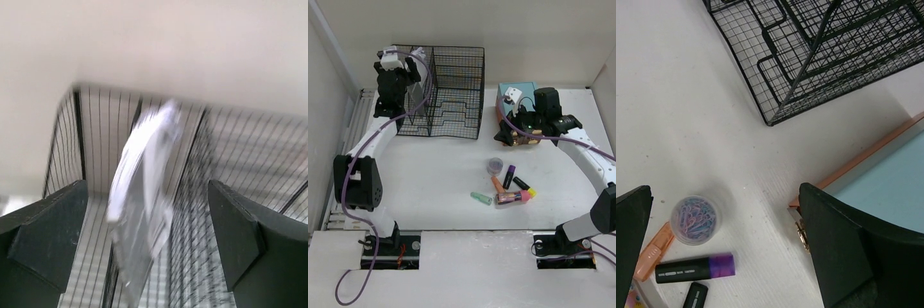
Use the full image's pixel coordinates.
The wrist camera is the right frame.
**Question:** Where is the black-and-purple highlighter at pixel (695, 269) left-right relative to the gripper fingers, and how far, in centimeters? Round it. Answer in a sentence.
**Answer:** Compared with the fingertips, the black-and-purple highlighter at pixel (695, 269) sits off to the side by 4 centimeters left.

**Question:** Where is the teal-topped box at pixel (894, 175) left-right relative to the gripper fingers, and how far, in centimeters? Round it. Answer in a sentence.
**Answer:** Compared with the fingertips, the teal-topped box at pixel (894, 175) sits off to the side by 14 centimeters right.

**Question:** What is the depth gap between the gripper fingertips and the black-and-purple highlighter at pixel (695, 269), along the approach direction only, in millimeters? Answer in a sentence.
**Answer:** In the gripper's forward direction, the gap from the tips to the black-and-purple highlighter at pixel (695, 269) measures 20 millimeters.

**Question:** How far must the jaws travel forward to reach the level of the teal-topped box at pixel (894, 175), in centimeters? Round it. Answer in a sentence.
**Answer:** The along-axis distance from the fingertips to the teal-topped box at pixel (894, 175) works out to 4 centimeters.

